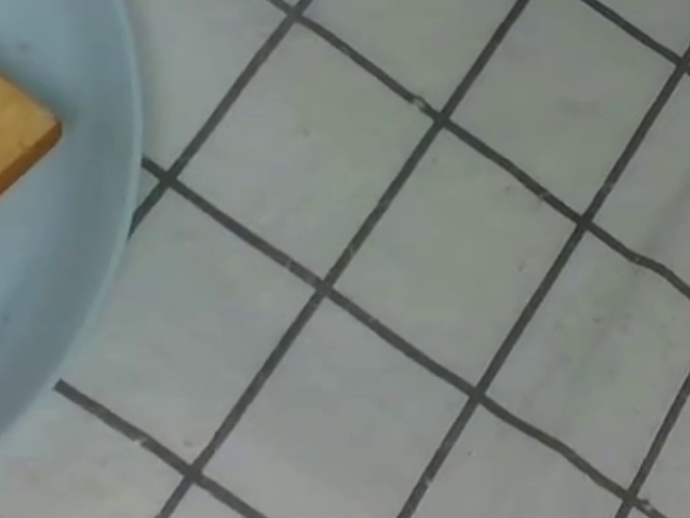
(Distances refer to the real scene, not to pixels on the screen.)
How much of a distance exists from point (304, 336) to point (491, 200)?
0.05 m

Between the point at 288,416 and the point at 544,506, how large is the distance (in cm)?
5.7

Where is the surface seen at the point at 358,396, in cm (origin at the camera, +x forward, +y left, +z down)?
(32.1, -0.3, 2.8)

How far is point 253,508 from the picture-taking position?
311 mm

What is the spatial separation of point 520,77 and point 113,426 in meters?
0.12

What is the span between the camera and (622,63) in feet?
1.16

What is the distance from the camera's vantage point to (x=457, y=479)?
0.32 metres

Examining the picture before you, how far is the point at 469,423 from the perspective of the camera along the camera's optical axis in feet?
1.07

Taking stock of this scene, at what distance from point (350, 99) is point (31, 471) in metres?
0.10

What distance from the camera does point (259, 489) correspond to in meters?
0.31

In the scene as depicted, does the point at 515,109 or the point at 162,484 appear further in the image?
the point at 515,109

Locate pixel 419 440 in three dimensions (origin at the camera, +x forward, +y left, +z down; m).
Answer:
(0.322, -0.016, 0.038)

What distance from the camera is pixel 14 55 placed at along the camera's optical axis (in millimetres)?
319

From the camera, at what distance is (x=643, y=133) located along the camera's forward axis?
35.0 centimetres

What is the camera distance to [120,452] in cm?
30.7

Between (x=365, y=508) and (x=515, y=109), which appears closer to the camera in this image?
(x=365, y=508)

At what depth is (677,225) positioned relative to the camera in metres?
0.35

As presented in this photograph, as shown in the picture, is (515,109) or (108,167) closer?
(108,167)

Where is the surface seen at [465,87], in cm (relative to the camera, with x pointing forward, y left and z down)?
(34.3, -2.7, -3.9)

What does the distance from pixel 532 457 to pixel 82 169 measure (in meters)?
0.11
